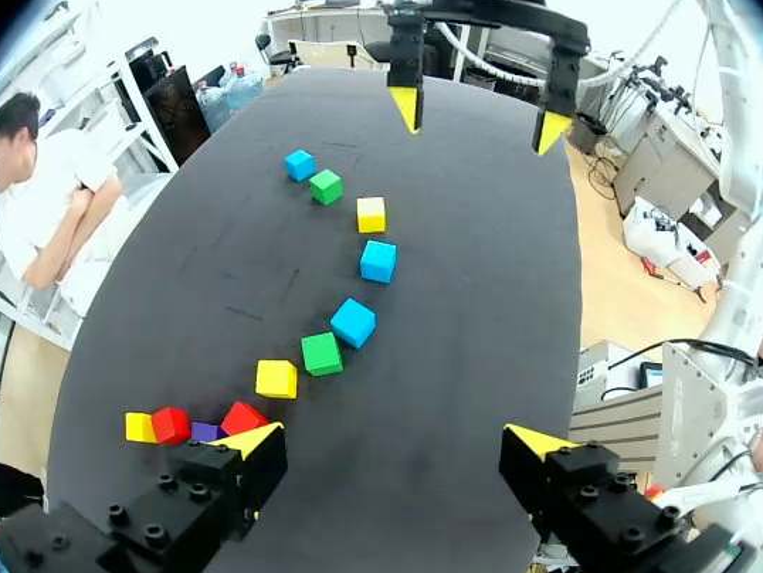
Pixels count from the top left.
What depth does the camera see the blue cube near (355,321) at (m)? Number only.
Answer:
0.267
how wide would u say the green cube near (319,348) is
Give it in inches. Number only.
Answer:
1.3
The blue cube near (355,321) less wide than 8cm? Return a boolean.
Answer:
True
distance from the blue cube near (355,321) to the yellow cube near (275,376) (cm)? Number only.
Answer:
8.7
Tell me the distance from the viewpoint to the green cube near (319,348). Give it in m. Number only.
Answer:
0.257
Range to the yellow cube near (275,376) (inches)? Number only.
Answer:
9.7
